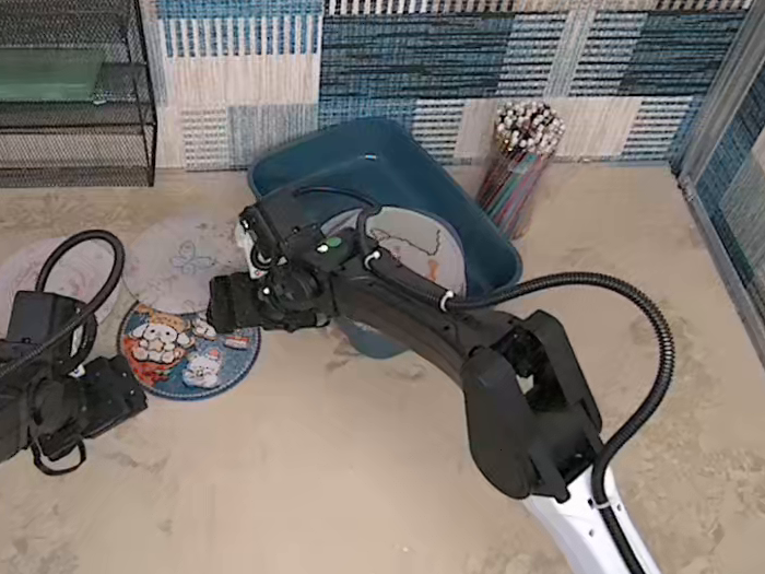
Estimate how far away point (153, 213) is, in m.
1.193
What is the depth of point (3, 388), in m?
0.642
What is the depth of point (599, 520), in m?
0.654
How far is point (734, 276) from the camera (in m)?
1.168
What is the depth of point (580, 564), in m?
0.668
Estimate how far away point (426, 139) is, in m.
1.238
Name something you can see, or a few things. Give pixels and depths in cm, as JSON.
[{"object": "cup of colored pencils", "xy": [528, 131], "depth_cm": 102.7}]
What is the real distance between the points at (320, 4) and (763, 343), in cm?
73.3
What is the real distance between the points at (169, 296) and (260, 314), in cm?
18.7
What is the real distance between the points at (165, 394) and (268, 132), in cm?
43.0
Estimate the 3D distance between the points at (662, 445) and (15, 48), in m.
0.940
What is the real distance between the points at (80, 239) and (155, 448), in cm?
28.0
